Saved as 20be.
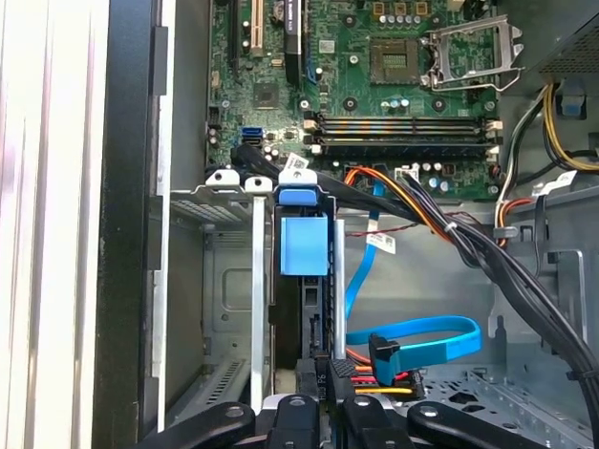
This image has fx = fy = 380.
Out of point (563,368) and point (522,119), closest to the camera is point (563,368).
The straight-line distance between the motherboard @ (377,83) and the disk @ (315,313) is 227 millimetres.
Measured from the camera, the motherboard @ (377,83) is 321 millimetres away.
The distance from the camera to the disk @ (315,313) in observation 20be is 172 millimetres.
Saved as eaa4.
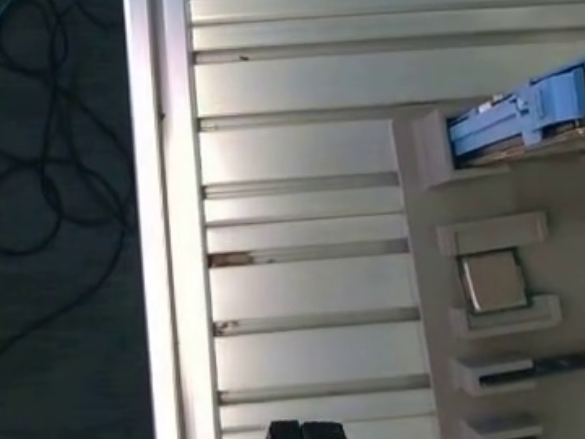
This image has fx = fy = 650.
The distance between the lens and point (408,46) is 389 millimetres.
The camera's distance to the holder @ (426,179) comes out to 372 millimetres.
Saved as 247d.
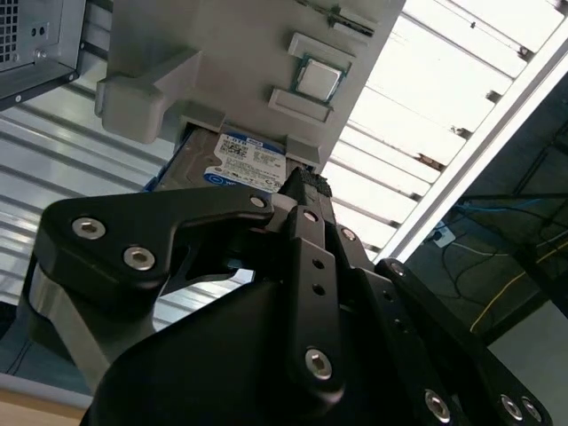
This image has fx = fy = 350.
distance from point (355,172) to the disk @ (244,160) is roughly 138 millimetres
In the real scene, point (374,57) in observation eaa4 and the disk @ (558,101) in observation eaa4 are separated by 172 millimetres, point to point.
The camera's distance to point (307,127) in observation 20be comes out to 300 millimetres.
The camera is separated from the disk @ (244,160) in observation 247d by 278 millimetres.
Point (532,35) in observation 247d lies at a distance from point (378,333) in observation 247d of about 338 millimetres.
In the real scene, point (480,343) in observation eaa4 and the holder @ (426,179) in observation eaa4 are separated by 99 millimetres, point to point.
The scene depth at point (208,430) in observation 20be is 96 millimetres.
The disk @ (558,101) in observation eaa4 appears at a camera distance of 227 millimetres.
